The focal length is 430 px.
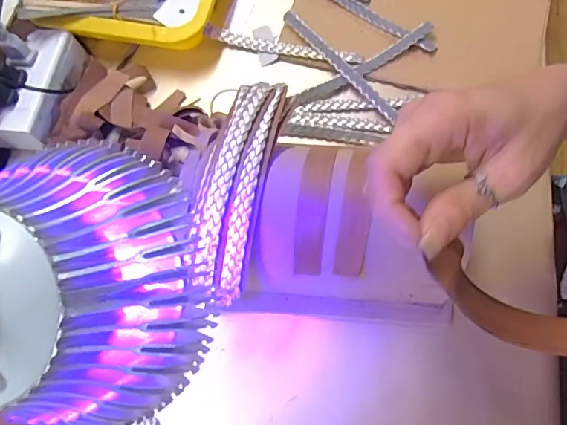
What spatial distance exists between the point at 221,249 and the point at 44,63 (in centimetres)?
31.5

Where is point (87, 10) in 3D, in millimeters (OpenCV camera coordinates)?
(-199, -206, 457)

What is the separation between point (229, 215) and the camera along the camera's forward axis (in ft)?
0.931

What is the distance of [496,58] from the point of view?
65.3 cm

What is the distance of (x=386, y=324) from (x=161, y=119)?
0.276 m

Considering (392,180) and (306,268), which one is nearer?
(392,180)

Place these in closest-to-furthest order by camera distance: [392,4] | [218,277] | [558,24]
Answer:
[218,277] < [392,4] < [558,24]

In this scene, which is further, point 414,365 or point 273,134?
point 414,365

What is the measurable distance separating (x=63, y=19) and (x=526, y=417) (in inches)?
21.69

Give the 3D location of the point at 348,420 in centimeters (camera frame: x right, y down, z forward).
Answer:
(5.2, 16.5, 34.3)

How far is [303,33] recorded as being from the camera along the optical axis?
454mm

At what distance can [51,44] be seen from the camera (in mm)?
454

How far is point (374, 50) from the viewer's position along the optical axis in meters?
0.473

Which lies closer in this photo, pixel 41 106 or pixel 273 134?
pixel 273 134

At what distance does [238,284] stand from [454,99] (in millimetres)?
179

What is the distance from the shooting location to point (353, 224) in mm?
298

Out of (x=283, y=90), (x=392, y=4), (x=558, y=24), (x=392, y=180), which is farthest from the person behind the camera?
(x=558, y=24)

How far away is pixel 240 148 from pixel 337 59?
0.202 m

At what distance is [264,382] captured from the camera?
1.184ft

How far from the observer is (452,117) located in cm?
18.6

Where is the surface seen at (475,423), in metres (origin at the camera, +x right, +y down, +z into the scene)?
(0.149, 0.164, 0.328)

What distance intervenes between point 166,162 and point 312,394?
25.5 centimetres

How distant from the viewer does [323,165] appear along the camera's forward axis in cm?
31.2
